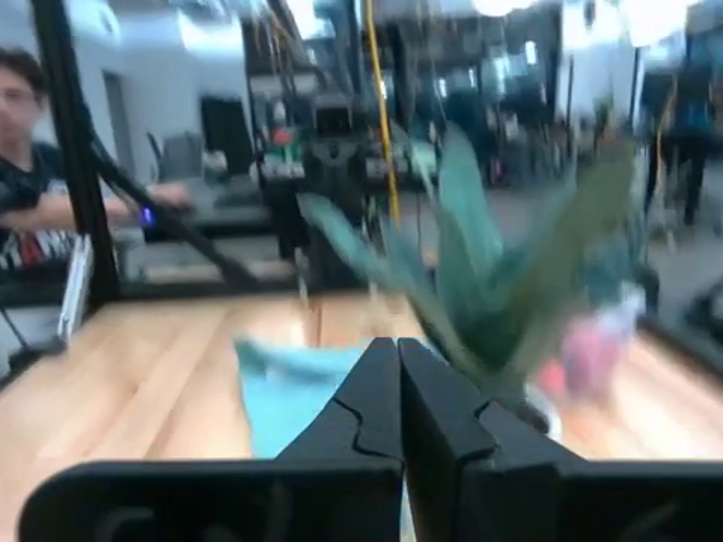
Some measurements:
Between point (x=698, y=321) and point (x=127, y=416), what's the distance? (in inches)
Measured in 3D, the distance from point (x=698, y=321) to point (x=127, y=416) is 43.5 in.
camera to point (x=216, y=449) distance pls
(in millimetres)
Point (x=216, y=449) is at a depth of 405 mm.
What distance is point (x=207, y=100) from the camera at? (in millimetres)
The estimated depth of point (x=207, y=100) from the camera is 4213 mm.
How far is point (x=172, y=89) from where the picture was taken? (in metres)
The z-distance from the camera to point (x=172, y=89) is 4.188 m.
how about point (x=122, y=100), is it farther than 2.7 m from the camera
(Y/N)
Y
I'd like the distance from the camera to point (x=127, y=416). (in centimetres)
Point (x=127, y=416) is at a depth of 45.9 cm.
